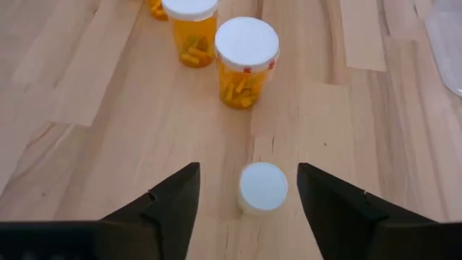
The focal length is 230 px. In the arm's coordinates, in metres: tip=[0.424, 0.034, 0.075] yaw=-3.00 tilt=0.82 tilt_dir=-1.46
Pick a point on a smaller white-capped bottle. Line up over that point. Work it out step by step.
Smaller white-capped bottle: at (263, 187)
Where the gripper would land: (247, 182)
Gap right in the picture ~ 0.009 m
Gap up in the picture ~ -0.002 m
Picture right, in the arm's axes = (cos(yaw), sin(yaw)) = (cos(-3.00), sin(-3.00)) = (-0.990, -0.141)
Picture up, in the arm's axes = (-sin(yaw), cos(yaw)) = (0.141, -0.990)
Move = gap right * picture right + gap up * picture up = 0.009 * (-0.990, -0.141) + (-0.002) * (0.141, -0.990) = (-0.009, 0.001) m
Goal = tip + move = (0.424, 0.034) + (-0.009, 0.001) = (0.415, 0.035) m
Distance to move = sqrt((-0.009)**2 + 0.001**2) = 0.009 m
Lined up before the move (within 0.02 m)? 0.009 < 0.02, so yes
